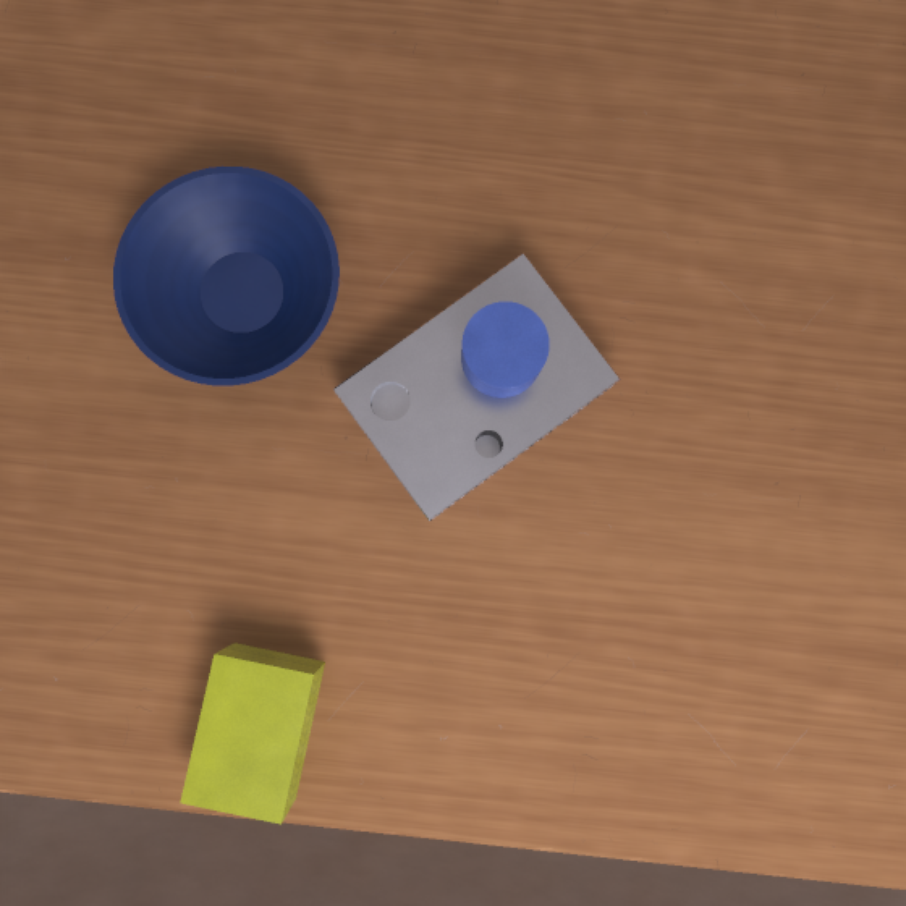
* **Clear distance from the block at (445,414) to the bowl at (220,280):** 0.02 m
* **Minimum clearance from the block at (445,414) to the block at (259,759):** 0.08 m
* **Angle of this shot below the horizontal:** 84°
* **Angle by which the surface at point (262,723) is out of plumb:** 90°
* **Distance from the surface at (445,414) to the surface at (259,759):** 0.16 m
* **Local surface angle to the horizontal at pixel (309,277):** 42°
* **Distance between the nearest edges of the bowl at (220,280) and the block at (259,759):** 0.11 m
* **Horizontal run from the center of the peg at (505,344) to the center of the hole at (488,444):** 0.04 m
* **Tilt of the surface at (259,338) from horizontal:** 40°
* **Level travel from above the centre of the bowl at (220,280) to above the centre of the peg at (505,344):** 0.12 m
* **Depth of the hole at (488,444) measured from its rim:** 0.02 m
